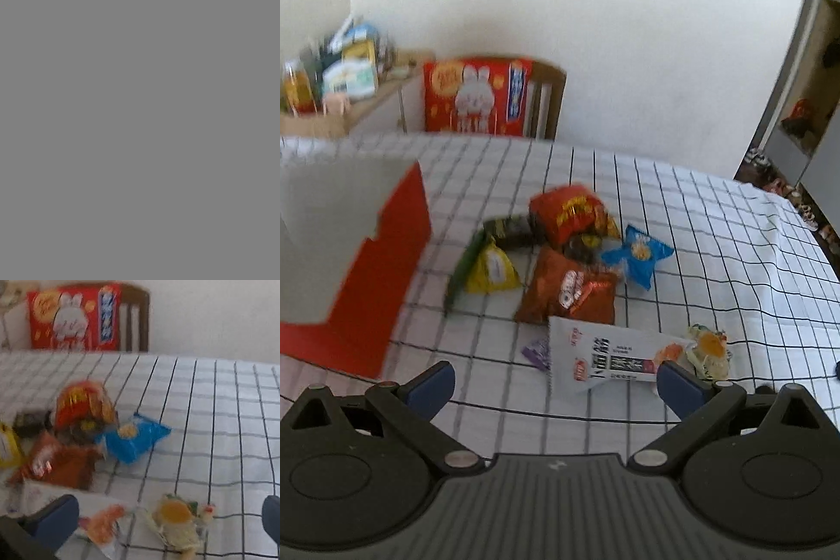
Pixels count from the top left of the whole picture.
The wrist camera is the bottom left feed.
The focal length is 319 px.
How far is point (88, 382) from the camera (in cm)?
42.6
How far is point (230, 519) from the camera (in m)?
0.317
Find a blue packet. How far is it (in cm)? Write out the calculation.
Location: (135, 437)
Endpoints: (123, 423), (147, 452)
Size in pixels = sqrt((147 - 123)^2 + (452 - 423)^2) = 38 px
True size: about 4.5 cm
Depth = focal length * true size / size in pixels = 319 * 4.5 / 38 = 37.8 cm
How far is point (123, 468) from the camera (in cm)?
38.0
